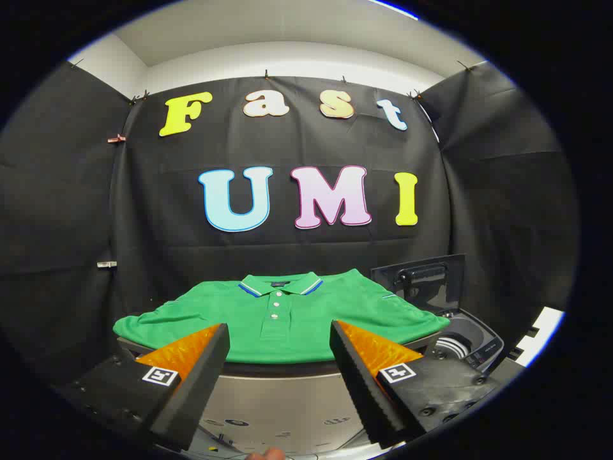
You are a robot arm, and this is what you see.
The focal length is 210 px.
| true distance the green polo shirt near <281, 314> to point <335, 260> (millimeters) | 700 |
| true distance point <393, 146> to point <168, 151> (millimeters) | 1196 |
| true distance point <253, 385> to point <395, 163> (millimeters) | 1188 |
